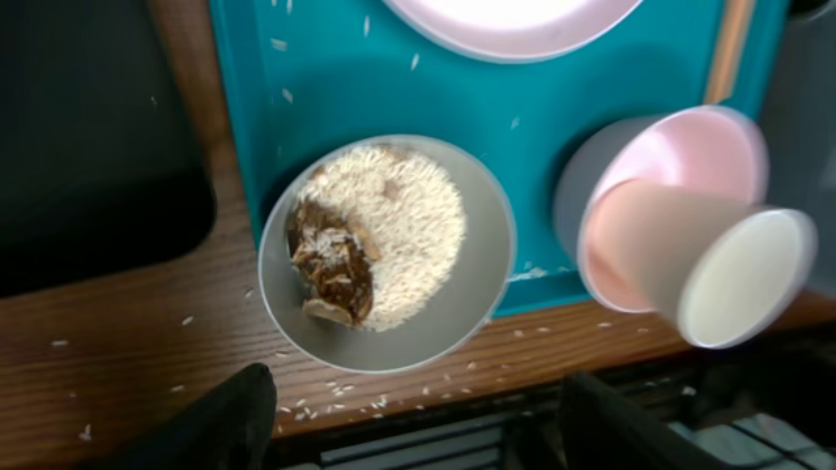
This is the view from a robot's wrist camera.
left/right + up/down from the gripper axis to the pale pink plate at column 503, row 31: Right 42 mm, up 71 mm
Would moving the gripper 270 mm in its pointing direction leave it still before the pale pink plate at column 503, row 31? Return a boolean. False
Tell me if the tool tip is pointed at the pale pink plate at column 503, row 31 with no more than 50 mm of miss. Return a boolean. False
